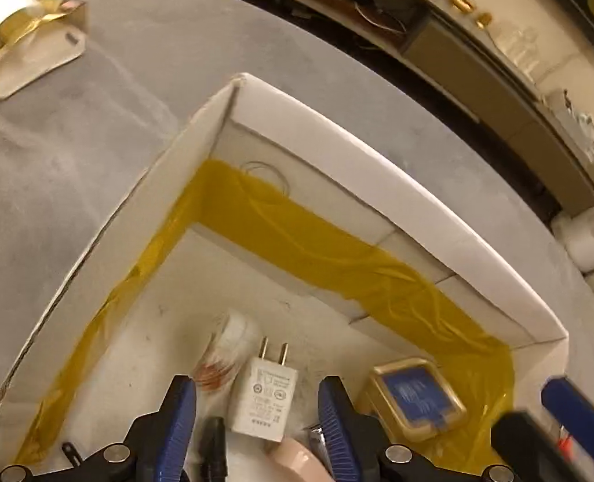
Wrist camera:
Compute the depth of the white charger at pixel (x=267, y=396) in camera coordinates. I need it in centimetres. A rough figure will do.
17 centimeters.
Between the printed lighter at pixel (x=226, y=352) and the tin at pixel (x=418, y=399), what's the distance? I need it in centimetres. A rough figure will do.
12 centimeters.
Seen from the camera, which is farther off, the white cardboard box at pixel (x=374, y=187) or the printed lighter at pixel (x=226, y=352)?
The printed lighter.
